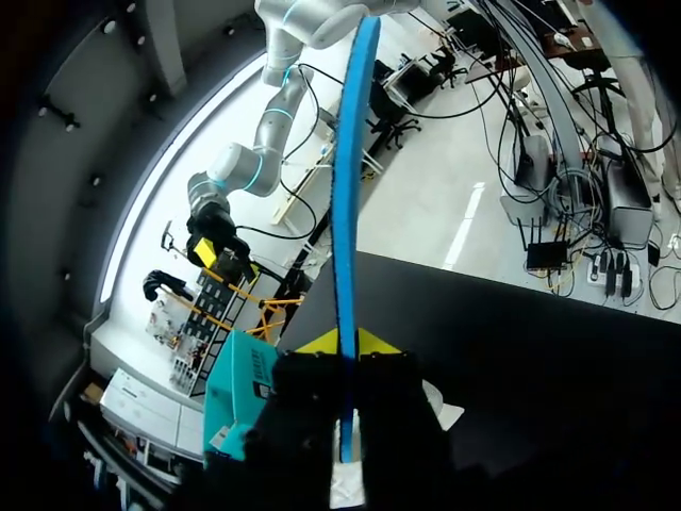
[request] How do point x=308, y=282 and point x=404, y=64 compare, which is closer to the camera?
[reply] Point x=308, y=282
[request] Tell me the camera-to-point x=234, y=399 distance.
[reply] Roughly 0.32m
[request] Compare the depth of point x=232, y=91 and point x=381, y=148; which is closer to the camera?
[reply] Point x=232, y=91
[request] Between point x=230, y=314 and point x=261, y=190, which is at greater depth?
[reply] Point x=230, y=314
